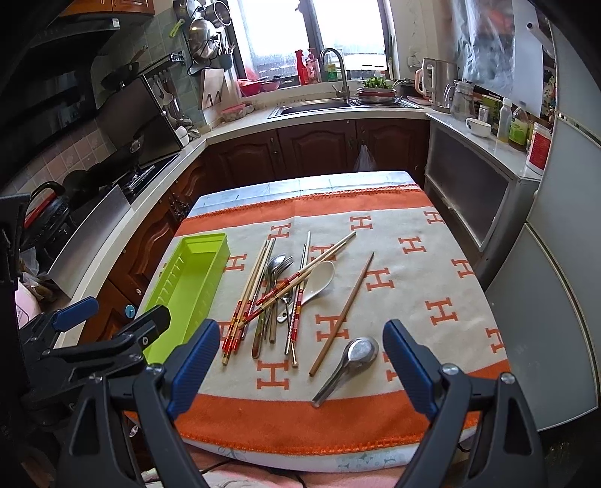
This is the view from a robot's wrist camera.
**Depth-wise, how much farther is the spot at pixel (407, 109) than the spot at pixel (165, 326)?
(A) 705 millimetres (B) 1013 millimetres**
A

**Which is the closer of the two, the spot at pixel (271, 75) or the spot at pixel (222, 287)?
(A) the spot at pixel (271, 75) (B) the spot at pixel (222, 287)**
B

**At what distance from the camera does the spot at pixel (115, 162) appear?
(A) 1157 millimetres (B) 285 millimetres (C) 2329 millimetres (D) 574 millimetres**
D

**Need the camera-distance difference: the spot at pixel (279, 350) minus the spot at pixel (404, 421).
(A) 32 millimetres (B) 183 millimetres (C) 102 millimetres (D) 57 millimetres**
C

